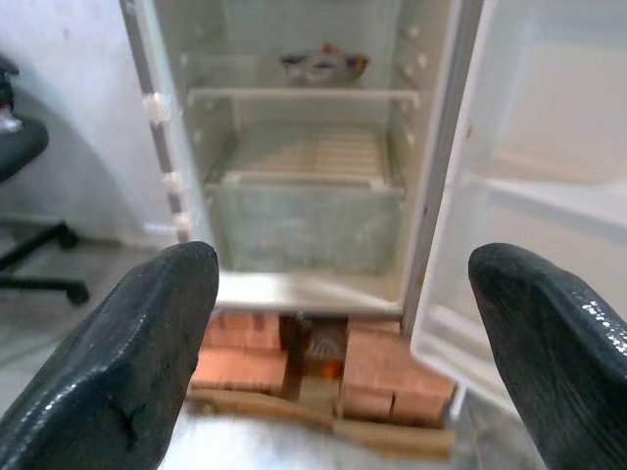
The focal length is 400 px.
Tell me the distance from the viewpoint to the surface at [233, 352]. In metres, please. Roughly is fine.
0.91 m.
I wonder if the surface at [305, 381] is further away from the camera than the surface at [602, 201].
Yes
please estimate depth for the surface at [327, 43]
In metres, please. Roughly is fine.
The depth is 0.84 m.
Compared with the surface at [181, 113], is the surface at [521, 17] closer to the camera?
Yes
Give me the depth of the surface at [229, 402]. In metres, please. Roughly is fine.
Its depth is about 0.84 m.
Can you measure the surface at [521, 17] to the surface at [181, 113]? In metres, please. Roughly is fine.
Best guess: 0.48 m.
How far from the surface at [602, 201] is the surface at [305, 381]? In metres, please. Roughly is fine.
It's about 0.71 m.
